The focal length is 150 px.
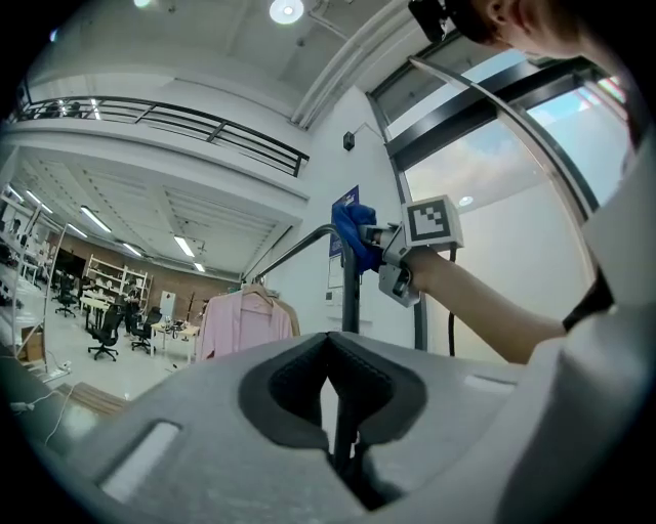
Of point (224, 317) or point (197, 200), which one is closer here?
point (224, 317)

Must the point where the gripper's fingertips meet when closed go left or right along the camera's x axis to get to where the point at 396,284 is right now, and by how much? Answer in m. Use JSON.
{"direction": "right", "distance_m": 0.096}

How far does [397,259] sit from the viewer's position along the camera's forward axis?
205 mm

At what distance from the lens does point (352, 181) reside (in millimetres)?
1065

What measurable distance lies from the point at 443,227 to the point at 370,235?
0.112 m

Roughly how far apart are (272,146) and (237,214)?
1.186 metres

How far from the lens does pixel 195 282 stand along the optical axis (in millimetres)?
4213

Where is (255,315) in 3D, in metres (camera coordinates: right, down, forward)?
(-0.386, 0.300, 0.756)

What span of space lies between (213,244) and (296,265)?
2.789 metres

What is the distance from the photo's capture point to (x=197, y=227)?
2.412m

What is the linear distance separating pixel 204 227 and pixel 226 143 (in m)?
1.614

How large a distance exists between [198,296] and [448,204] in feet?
20.212

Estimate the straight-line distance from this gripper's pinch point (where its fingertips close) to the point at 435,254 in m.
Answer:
0.174

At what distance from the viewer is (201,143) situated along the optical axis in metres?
1.115

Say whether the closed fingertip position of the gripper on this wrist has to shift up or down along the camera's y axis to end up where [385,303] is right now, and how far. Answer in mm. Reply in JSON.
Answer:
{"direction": "down", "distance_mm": 140}

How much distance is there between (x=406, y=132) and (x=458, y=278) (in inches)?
58.14

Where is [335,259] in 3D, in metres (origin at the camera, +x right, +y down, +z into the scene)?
(0.050, -0.003, 1.004)

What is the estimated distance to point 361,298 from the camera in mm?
760

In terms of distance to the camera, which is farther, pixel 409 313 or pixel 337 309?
pixel 337 309

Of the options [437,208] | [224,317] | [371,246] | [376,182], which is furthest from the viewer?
[376,182]

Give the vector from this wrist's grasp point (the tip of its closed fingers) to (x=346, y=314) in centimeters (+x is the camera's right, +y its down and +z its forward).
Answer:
(1.8, 2.3, 9.6)

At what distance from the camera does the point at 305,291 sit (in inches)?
50.48

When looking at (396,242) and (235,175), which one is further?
(235,175)

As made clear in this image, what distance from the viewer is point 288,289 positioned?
1.650m

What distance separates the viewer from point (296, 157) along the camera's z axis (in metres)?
2.236

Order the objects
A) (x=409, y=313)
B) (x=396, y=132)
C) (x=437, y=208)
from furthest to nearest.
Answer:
(x=396, y=132), (x=409, y=313), (x=437, y=208)

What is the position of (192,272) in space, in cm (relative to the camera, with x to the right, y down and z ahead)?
(-449.6, 42.9, 414.8)
